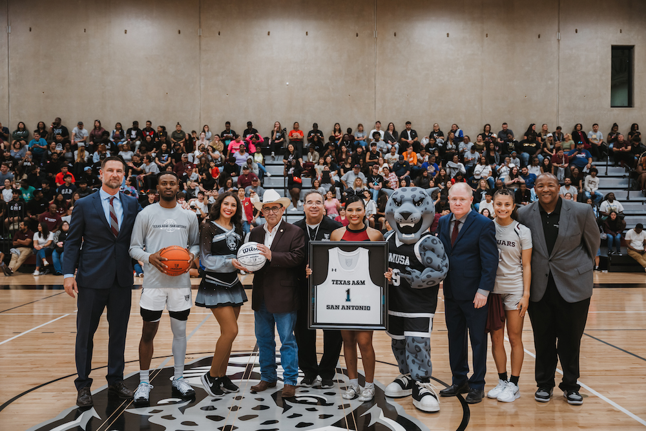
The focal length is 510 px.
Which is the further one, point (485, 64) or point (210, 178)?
point (485, 64)

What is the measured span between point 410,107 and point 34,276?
13980mm

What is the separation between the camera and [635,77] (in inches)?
776

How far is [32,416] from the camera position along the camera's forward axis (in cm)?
372

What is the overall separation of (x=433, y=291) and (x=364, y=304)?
55 centimetres

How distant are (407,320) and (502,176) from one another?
12.8 meters

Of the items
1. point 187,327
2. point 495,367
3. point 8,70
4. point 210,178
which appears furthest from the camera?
point 8,70

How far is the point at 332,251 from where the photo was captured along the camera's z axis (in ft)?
13.1

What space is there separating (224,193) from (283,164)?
1311 cm

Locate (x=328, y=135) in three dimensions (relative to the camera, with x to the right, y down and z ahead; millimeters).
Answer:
(212, -3095, 19578)

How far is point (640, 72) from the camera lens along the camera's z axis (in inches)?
776

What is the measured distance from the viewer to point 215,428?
3.49 meters

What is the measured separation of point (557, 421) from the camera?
3.64 m

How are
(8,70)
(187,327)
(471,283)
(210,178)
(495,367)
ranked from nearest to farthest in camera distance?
(471,283) < (495,367) < (187,327) < (210,178) < (8,70)

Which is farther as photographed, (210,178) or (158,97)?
(158,97)

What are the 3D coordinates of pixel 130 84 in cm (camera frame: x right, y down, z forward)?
(-727, -493, 1916)

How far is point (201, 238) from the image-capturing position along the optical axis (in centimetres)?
414

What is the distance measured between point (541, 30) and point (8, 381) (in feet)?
68.2

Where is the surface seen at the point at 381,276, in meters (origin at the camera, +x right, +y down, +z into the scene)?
(0.45, 0.47, 3.94)

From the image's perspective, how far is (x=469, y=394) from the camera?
159 inches

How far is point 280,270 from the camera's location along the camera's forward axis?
162 inches

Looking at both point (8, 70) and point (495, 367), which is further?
point (8, 70)

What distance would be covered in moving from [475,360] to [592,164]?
1553 centimetres
